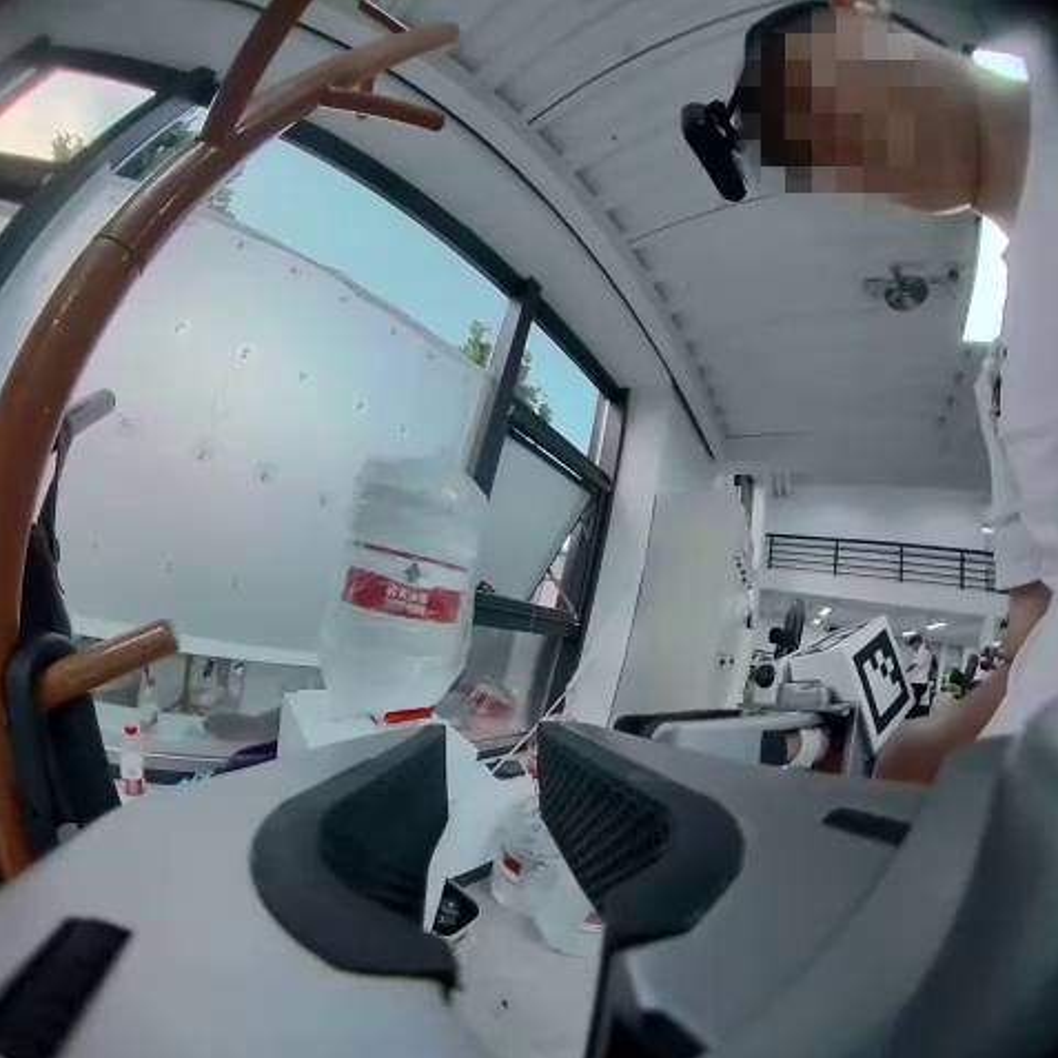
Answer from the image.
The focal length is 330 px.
I'm curious how wide the bottle near (x=393, y=642) is. (Unit: cm)

Side to side, the width of the bottle near (x=393, y=642) is about 21.7 cm.

